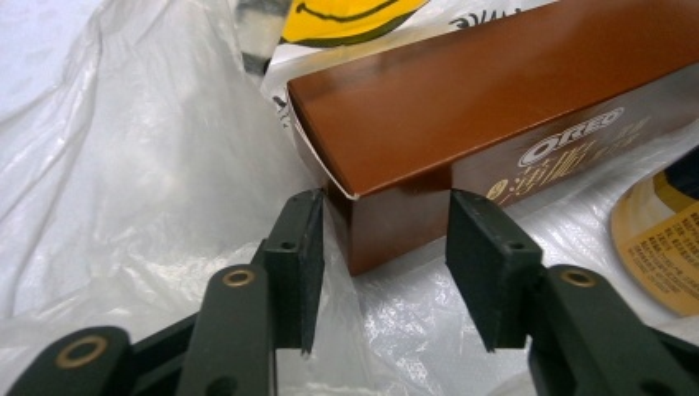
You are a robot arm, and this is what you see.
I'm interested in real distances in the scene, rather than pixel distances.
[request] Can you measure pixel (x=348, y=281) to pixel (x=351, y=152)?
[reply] Around 1.9 in.
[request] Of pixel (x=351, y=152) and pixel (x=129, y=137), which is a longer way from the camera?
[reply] Pixel (x=129, y=137).
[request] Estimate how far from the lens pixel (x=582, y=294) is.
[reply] Around 2.5 in.
